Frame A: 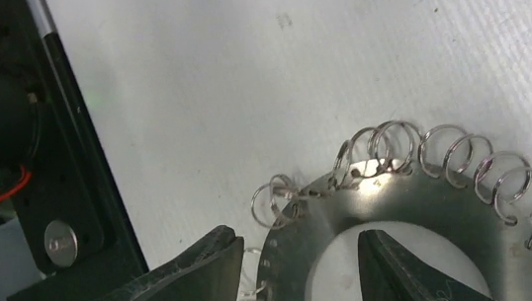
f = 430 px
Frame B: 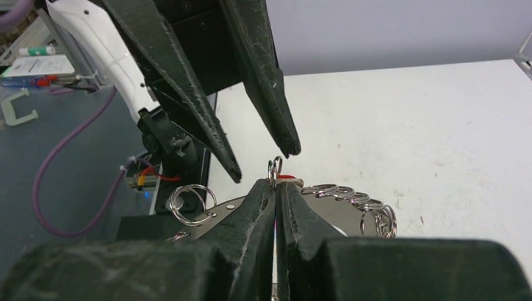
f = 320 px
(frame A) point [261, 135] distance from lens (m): 0.216
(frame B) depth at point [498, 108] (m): 0.634
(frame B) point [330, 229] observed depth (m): 0.088
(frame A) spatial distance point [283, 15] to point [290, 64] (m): 0.023
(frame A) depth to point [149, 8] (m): 0.247
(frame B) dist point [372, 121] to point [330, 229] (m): 0.591
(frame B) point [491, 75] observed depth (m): 0.705
